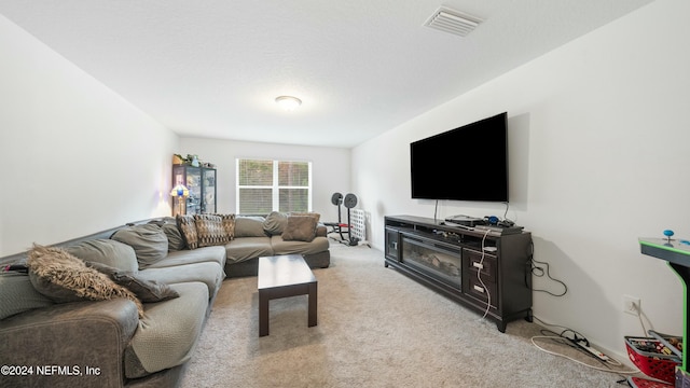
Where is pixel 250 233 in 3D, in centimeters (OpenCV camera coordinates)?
(-156, 65, 388)

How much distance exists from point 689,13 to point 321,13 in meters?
2.18

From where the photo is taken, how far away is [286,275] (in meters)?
2.29

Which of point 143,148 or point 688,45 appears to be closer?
point 688,45

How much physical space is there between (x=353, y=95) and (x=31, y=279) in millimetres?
2906

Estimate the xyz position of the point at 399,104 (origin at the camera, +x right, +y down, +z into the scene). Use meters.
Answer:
(0.74, -1.22, 3.18)

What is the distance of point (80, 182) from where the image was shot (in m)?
2.21

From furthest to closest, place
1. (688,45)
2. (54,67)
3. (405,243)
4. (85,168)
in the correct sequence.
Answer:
(405,243), (85,168), (54,67), (688,45)

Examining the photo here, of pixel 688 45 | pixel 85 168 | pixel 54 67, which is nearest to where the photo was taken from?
pixel 688 45

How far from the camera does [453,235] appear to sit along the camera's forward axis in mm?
2498

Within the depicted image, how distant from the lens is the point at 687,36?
4.54ft

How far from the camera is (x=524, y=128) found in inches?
87.4

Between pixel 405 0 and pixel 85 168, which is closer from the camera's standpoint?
pixel 405 0

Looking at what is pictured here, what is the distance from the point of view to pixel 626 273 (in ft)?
5.25

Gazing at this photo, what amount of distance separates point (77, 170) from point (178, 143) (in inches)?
119

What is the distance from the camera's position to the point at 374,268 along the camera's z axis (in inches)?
141

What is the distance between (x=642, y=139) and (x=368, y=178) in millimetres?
4037

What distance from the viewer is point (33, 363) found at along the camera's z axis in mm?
1047

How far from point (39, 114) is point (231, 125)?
245 centimetres

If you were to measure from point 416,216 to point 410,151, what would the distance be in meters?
1.05

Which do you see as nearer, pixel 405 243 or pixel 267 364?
pixel 267 364

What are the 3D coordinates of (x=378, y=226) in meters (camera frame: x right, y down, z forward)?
(0.70, 0.68, 4.82)

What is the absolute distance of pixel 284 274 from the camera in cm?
232
